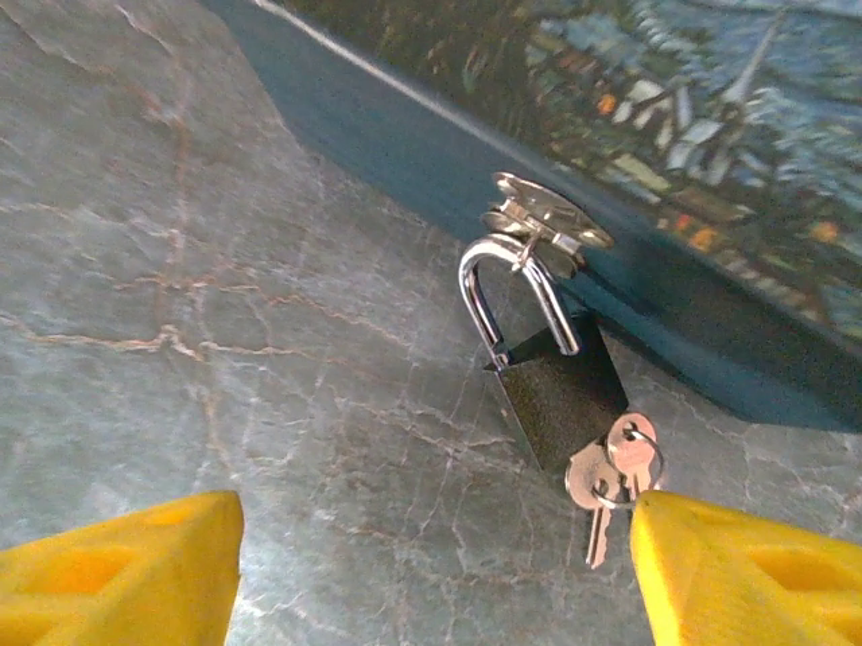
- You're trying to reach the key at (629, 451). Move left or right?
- Easy: right.
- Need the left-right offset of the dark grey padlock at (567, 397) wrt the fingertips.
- I'd say 3.2 centimeters right.
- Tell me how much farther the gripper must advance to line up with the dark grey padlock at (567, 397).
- 3.8 centimeters ahead.
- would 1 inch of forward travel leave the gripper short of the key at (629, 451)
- Yes
